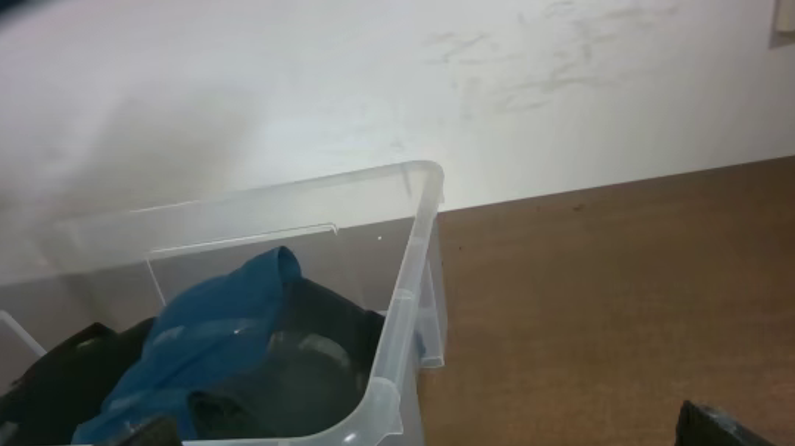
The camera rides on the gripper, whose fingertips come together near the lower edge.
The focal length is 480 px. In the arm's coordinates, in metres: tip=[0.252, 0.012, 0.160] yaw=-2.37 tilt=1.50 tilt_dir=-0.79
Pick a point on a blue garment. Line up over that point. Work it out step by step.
Blue garment: at (211, 331)
Going straight down, the gripper lands: below the image
Gap right in the image ≈ -0.164 m
Gap up in the image ≈ 0.206 m
Image right, in the arm's axes = (cos(yaw), sin(yaw)) = (cos(-2.37), sin(-2.37)) = (-0.717, -0.697)
Image up, in the arm's axes = (-sin(yaw), cos(yaw)) = (0.697, -0.717)
Move = gap right · image right + gap up · image up = -0.164 · (-0.717, -0.697) + 0.206 · (0.697, -0.717) = (0.261, -0.033) m
Target = tip + move = (0.252, 0.012) + (0.261, -0.033) = (0.513, -0.021) m
Length of the move = √(0.261² + (-0.033)²) = 0.263 m
Lined up to begin with (within 0.02 m)? 0.263 ≥ 0.02, so no
